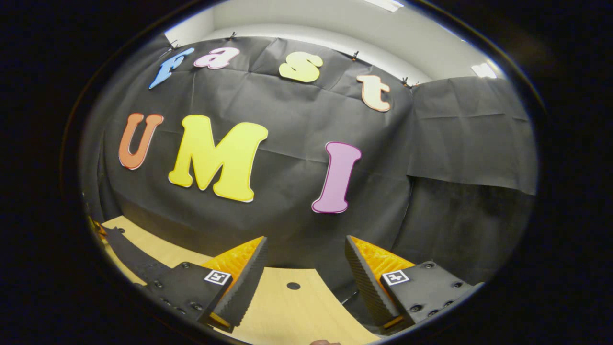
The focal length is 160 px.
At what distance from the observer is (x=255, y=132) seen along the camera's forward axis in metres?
0.524

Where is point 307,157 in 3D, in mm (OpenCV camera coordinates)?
(-2, -81, 575)

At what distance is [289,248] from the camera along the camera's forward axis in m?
0.570

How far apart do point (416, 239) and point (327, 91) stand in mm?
962

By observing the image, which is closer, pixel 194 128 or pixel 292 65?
pixel 194 128

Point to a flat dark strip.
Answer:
[126, 251]

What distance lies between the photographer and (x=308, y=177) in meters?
0.566

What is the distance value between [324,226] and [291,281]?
0.319 m

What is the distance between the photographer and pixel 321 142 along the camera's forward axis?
0.594 m

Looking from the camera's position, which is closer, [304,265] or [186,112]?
[186,112]

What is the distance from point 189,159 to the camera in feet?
1.476

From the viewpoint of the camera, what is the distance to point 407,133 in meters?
0.730

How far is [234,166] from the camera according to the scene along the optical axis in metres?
0.499

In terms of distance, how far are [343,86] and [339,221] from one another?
2.432 feet

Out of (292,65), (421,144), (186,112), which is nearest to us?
(186,112)

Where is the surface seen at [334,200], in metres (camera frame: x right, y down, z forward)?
(0.103, 0.107, 0.592)

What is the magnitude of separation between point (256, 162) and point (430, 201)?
2.752ft

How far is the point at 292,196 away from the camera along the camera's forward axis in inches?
21.47
